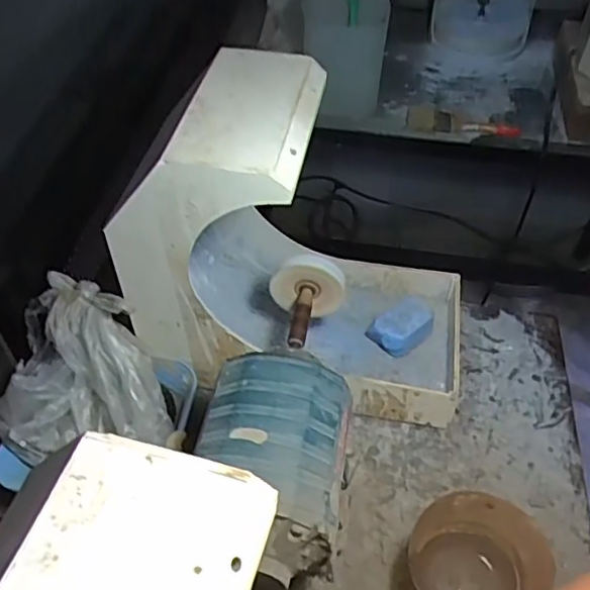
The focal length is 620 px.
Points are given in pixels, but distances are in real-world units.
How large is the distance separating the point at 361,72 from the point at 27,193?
628 millimetres

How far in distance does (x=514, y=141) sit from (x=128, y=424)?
0.831m

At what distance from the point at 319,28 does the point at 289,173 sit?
700 millimetres

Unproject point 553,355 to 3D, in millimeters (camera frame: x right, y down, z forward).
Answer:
(327, 76, 786)

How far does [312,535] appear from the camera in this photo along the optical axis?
1.548 ft

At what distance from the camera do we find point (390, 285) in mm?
801

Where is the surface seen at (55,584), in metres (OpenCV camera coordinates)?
(-0.111, 0.134, 0.288)

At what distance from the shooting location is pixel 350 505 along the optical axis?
0.642 meters

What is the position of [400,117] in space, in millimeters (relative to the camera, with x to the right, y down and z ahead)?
(193, -325, 1135)

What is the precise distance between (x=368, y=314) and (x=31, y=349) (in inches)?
15.96

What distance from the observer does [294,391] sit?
0.525m

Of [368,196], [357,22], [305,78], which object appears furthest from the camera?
[368,196]

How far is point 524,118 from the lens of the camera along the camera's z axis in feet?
3.790

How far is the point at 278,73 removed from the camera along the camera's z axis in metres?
0.562

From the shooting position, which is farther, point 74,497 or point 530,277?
point 530,277

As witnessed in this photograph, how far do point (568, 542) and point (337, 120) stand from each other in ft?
2.600

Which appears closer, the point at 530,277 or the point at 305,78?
the point at 305,78

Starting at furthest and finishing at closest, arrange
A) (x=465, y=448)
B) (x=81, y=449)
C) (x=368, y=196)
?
(x=368, y=196) → (x=465, y=448) → (x=81, y=449)

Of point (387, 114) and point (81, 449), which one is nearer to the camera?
point (81, 449)

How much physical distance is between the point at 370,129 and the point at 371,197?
29.89 inches

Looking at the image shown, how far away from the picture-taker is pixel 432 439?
0.703m

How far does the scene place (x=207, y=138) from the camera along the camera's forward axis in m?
0.511

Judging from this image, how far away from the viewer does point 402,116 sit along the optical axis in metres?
1.141
